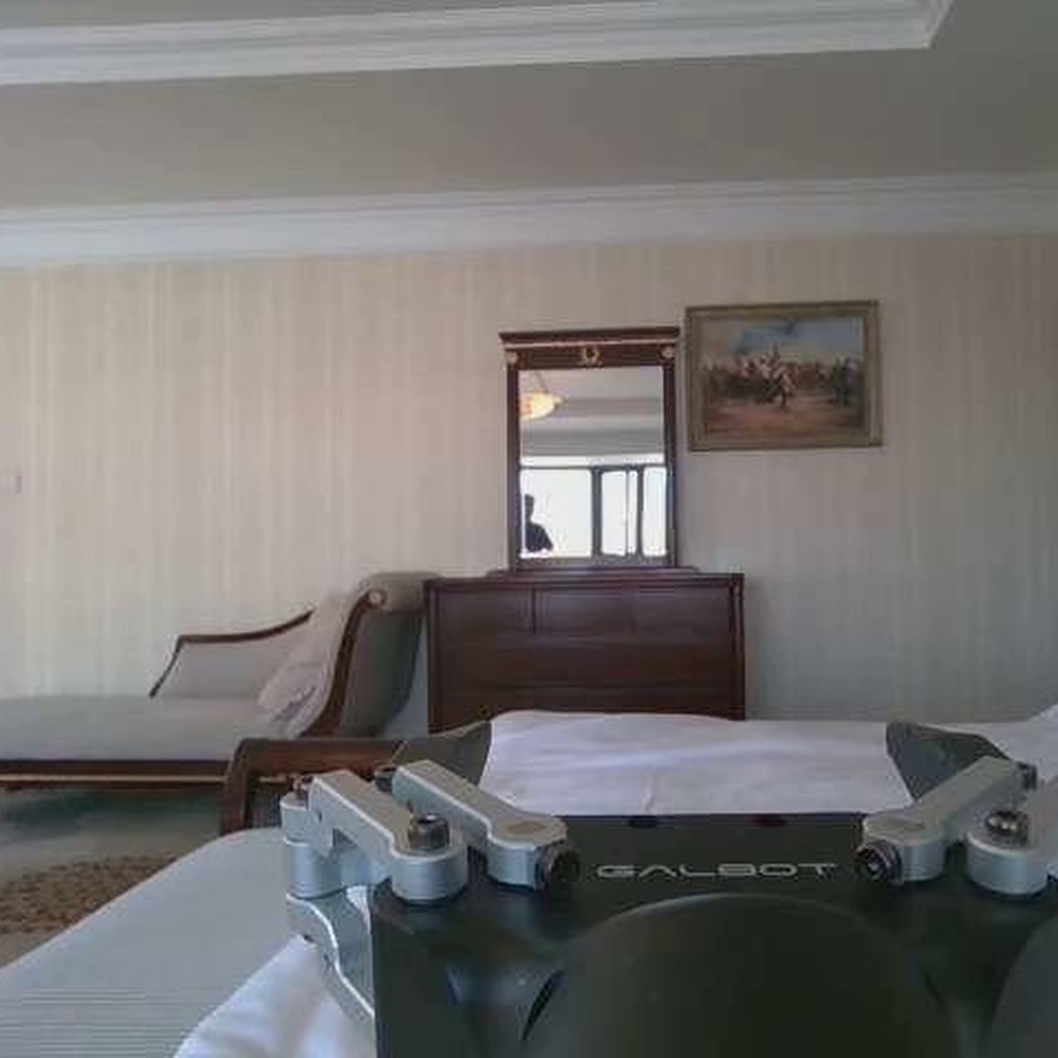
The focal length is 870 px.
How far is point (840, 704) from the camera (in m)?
3.530
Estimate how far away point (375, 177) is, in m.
3.415
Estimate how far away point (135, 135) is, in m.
3.065
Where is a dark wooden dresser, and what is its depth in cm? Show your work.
Position in the image: (591, 640)
Edges: (429, 652), (742, 640)
Size in pixels = √((742 - 429)² + (652 - 640)²) = 313 px
Actual size ≈ 112.1 cm
Distance = focal length × actual size / size in pixels = 870 × 112.1 / 313 = 311.6 cm
